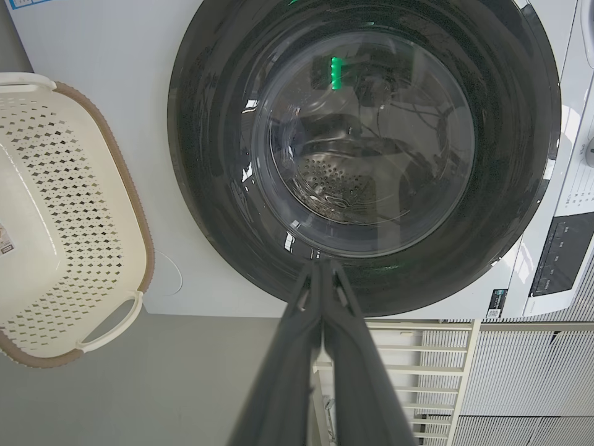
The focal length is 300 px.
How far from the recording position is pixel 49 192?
436 mm

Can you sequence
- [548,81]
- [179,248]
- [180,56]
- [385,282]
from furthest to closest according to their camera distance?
[179,248] → [385,282] → [180,56] → [548,81]

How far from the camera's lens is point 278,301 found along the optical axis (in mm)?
518

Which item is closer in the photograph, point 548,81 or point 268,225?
point 548,81

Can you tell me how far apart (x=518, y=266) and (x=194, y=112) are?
470mm

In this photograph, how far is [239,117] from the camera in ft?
1.216

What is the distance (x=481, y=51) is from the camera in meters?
0.281

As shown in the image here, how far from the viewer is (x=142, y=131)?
416 mm

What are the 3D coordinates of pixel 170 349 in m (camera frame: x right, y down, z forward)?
(-0.275, 0.277, 0.694)

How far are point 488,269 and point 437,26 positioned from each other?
0.963ft

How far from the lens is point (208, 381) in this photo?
0.838m

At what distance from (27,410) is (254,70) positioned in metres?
0.512

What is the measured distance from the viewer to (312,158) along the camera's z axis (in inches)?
15.84

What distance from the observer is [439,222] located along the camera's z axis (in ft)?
1.253

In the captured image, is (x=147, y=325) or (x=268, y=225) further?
(x=147, y=325)

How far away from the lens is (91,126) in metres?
0.385

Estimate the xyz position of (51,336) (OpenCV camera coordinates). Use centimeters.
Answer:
(-28.1, 12.9, 36.7)

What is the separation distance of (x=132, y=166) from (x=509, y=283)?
567mm

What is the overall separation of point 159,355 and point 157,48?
1.881 ft

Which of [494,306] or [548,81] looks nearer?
[548,81]

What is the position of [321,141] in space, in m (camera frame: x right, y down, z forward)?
(0.032, -0.106, 0.391)

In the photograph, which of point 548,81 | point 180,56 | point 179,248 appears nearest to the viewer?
point 548,81

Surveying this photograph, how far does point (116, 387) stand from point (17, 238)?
0.298 metres
